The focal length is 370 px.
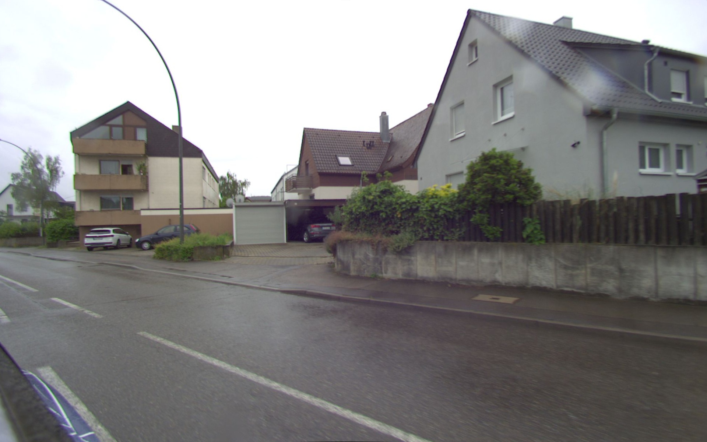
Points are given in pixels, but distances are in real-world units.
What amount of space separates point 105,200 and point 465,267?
31011 mm

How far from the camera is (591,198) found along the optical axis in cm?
671

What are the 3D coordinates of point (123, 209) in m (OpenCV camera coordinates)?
(-17.45, -0.75, 28.54)

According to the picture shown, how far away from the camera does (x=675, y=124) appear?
10.4 m

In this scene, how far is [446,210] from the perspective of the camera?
839 centimetres

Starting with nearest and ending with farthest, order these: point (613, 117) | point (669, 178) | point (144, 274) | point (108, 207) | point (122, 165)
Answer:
point (613, 117), point (669, 178), point (144, 274), point (108, 207), point (122, 165)

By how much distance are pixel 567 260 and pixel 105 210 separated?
1231 inches

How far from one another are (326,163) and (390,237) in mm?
18252

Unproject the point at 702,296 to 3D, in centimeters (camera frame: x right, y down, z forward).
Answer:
(552, 117, 572)

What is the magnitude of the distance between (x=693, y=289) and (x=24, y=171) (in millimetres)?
78918

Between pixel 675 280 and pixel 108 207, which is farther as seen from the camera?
pixel 108 207

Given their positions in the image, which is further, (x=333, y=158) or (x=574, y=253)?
(x=333, y=158)

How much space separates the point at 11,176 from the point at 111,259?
57.6 meters

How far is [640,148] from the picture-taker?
9.89 meters

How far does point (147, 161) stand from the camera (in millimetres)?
29944

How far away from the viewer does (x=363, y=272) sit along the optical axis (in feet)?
32.1

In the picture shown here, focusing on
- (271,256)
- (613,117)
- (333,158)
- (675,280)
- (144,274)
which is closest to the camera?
(675,280)

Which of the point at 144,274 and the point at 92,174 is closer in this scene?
the point at 144,274

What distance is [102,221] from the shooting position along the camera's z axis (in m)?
28.2

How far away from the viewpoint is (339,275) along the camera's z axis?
9.90 m

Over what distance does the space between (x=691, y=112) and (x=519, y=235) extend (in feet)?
23.4

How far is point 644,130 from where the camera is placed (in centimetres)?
993

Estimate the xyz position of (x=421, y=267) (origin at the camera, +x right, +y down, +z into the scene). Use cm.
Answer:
(175, 110, 868)
